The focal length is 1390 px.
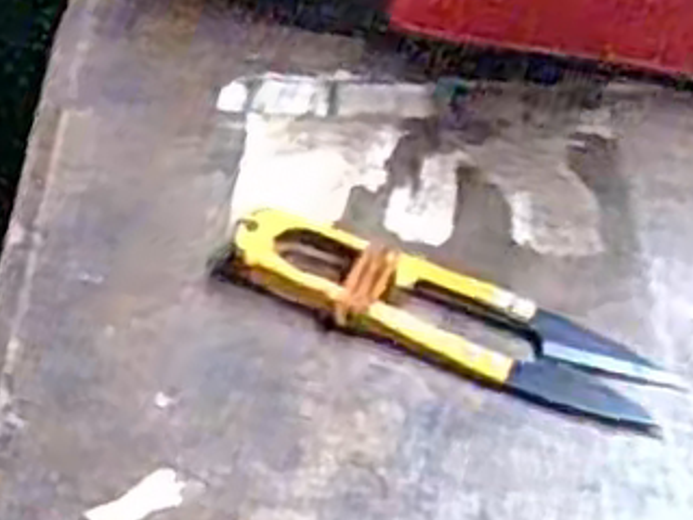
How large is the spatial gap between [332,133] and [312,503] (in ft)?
0.352

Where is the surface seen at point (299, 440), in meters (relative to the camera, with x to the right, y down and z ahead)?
(-0.010, 0.038, 0.291)

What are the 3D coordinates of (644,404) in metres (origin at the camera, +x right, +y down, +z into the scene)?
(0.065, 0.031, 0.298)

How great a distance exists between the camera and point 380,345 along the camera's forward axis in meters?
0.305

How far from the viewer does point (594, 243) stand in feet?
1.075

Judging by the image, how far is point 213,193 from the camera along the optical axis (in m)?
0.337

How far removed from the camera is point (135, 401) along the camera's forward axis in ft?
0.974

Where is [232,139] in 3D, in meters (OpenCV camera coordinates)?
(-0.028, -0.030, 0.350)

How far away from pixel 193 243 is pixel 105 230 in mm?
21

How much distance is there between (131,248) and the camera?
324 mm

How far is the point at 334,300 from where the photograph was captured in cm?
30.7

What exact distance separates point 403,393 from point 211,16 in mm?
134

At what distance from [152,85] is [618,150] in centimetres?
12.2

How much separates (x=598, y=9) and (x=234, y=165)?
98 millimetres

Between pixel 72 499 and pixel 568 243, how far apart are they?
12.8 centimetres

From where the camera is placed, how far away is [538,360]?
0.303 meters

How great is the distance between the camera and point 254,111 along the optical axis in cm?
35.6

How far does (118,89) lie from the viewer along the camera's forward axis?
36.3cm
